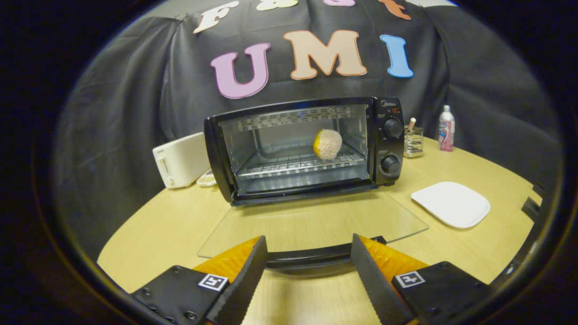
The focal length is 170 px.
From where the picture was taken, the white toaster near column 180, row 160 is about 0.48 metres away.
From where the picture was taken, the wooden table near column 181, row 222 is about 0.31 metres away.
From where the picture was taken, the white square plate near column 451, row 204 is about 0.18 metres away.
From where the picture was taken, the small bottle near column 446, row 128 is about 0.41 metres away.
